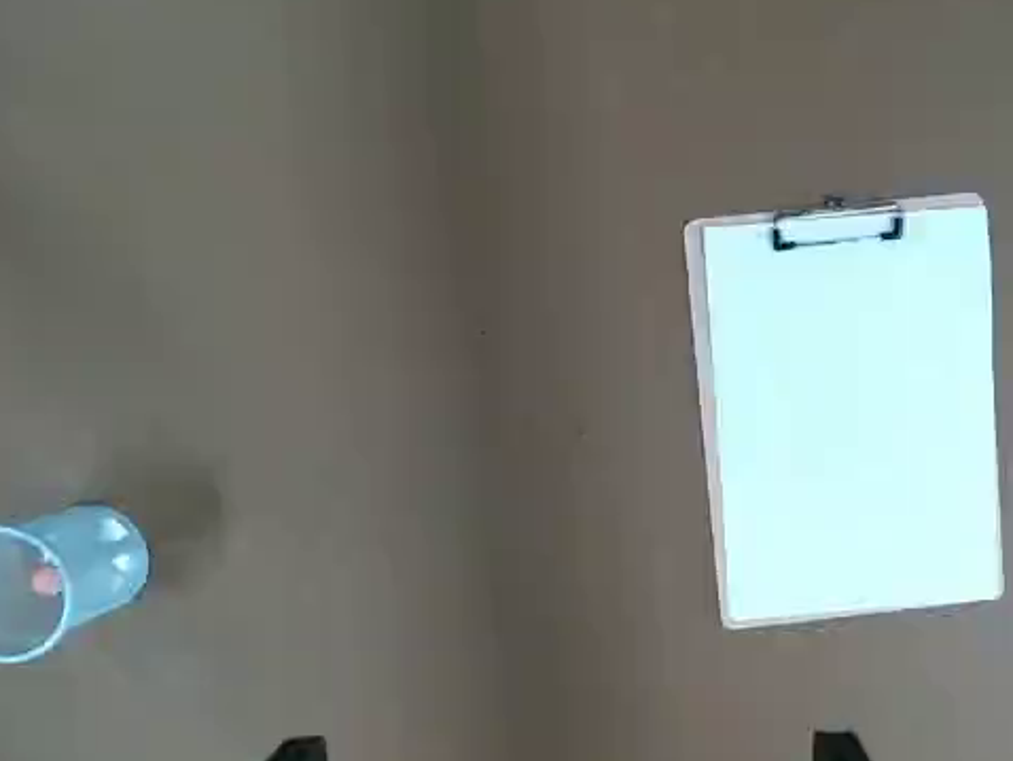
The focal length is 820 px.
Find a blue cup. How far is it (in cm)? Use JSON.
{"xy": [104, 558], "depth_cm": 56.5}
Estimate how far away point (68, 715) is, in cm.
62.6
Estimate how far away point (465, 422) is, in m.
0.608
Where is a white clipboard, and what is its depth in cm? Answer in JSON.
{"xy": [855, 416], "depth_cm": 60.9}
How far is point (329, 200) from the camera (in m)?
0.588
